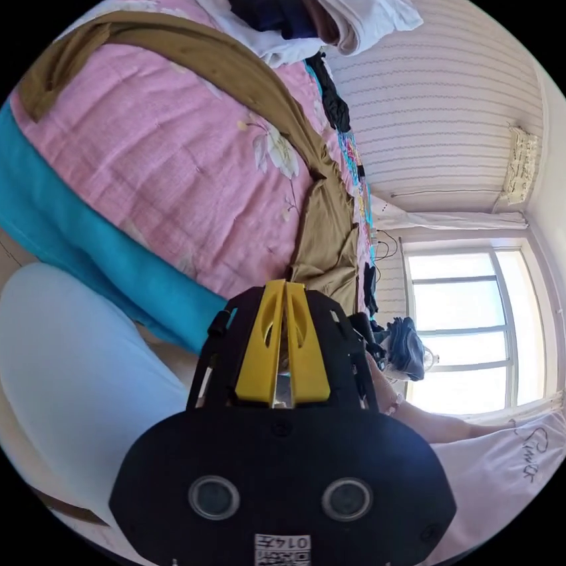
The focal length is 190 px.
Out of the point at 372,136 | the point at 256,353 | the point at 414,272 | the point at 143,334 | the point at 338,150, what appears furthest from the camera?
the point at 414,272

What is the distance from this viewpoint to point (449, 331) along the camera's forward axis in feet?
4.919

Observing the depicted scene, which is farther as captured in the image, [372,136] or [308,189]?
[372,136]

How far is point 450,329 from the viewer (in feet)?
4.939

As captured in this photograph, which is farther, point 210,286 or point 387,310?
point 387,310

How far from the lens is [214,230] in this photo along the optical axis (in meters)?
0.158

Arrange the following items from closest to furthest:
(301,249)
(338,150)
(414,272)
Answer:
(301,249)
(338,150)
(414,272)

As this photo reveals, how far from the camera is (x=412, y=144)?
1342 millimetres

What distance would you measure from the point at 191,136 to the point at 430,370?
2.288 m

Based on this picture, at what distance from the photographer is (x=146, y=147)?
9.2 centimetres

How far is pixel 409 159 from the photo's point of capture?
149.8cm

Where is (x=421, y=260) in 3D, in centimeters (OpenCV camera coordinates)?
(177.9, -28.8, 200.8)

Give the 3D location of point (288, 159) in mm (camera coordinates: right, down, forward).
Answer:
(7, -194, 257)

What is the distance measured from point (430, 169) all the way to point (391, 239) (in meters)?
1.028

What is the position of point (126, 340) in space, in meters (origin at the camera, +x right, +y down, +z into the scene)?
(-0.119, 0.044, 0.109)

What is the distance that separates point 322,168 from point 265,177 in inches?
12.15

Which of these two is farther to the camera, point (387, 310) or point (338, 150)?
point (387, 310)

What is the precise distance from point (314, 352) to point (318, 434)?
1.38 inches

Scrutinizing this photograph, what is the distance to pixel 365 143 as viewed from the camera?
1.544m

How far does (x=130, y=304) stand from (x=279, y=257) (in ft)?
0.566

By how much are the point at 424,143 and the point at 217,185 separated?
91.67 inches

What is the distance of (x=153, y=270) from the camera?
130mm

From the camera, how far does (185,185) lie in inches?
5.00
